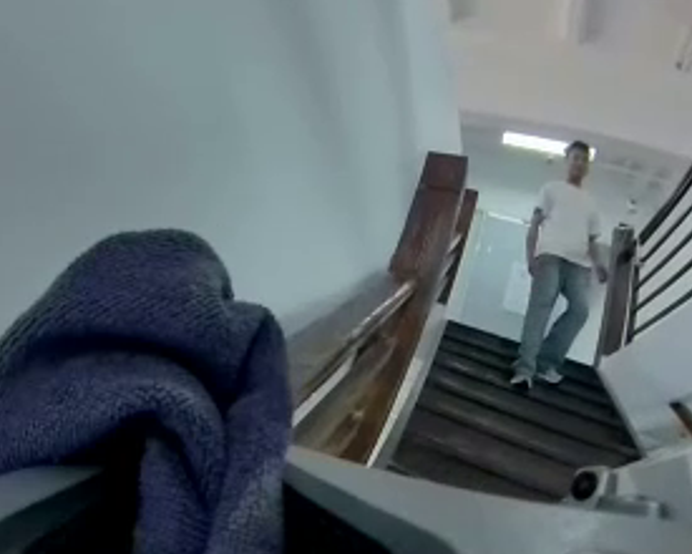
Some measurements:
Locate a rail with one point. (393, 303)
camera to the spot at pixel (1, 3) distance pls
Roughly is fine. Its depth is about 11 cm.
Do you have the cloth in sight? Yep
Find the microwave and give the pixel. The camera can't see the microwave from here.
